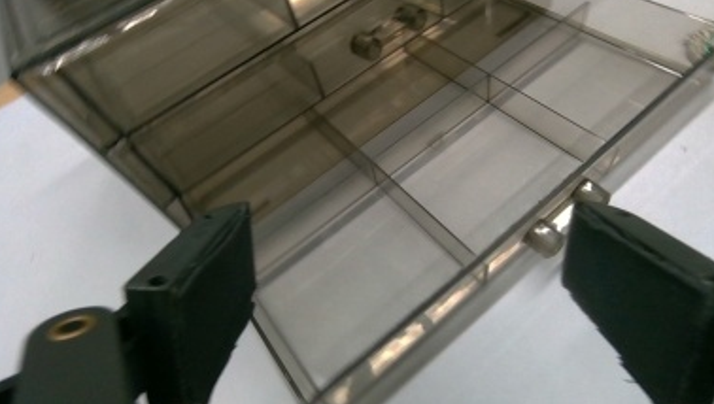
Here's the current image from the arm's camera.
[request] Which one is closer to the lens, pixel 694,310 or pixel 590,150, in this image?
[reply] pixel 694,310
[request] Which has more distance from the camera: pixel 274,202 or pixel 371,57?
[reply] pixel 274,202
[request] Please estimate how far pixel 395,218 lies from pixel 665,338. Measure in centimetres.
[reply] 12.1
